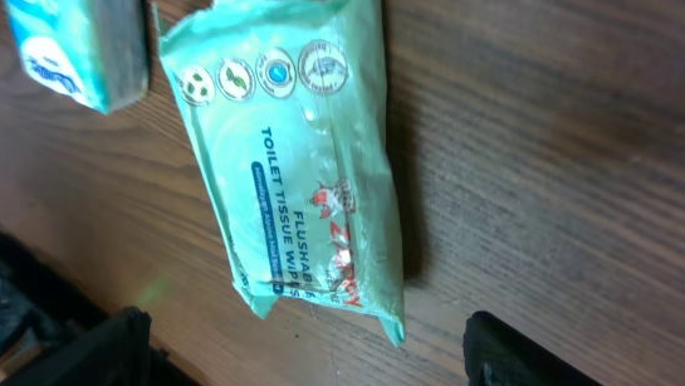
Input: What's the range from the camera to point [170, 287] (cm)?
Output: About 25.1 centimetres.
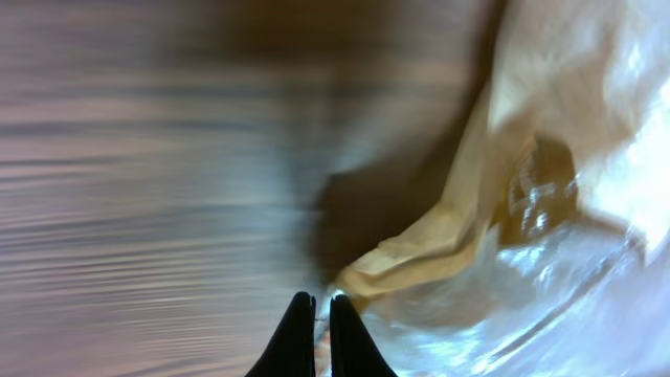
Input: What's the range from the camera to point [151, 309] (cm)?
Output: About 13.7 centimetres.
